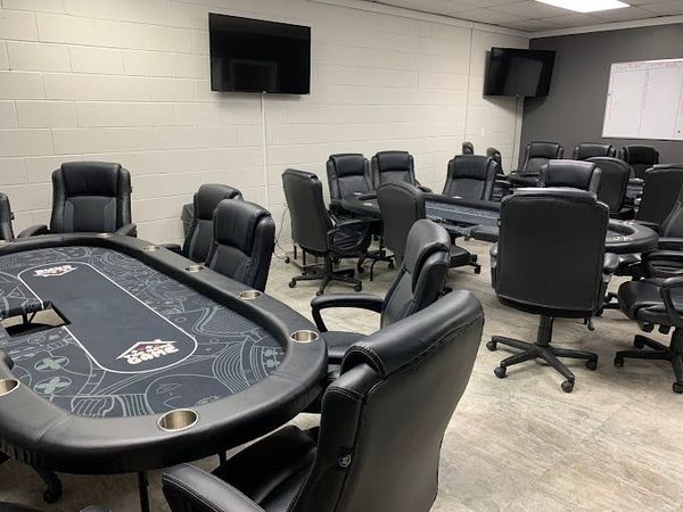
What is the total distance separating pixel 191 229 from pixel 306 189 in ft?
3.89

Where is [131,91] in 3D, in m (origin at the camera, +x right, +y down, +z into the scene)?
(-1.80, -1.41, 4.29)

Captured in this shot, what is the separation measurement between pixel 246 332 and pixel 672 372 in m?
2.69

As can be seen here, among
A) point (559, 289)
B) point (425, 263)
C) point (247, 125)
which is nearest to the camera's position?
point (425, 263)

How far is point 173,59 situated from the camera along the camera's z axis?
446cm

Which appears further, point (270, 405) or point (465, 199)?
point (465, 199)

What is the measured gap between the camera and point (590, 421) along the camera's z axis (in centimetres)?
253

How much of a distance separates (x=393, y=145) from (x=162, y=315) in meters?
5.09

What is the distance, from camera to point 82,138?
412 cm

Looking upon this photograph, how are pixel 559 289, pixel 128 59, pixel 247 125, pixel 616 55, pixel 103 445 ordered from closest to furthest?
pixel 103 445 < pixel 559 289 < pixel 128 59 < pixel 247 125 < pixel 616 55

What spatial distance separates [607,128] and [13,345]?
7.95 metres

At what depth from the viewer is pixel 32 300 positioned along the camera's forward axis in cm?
198

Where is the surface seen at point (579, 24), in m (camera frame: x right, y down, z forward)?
(3.46, -3.36, 7.27)

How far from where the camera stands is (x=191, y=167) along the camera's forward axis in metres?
4.78

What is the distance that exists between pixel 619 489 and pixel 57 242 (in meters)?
3.10

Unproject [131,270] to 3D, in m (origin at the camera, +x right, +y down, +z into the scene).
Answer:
(-1.03, 0.07, 2.47)

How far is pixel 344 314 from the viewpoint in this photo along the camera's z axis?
12.8 ft

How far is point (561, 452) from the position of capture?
7.49 ft

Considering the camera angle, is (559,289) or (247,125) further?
(247,125)

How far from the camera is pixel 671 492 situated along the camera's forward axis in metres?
2.04

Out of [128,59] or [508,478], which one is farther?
[128,59]

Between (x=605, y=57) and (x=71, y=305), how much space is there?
308 inches

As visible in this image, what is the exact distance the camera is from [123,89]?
4242 millimetres
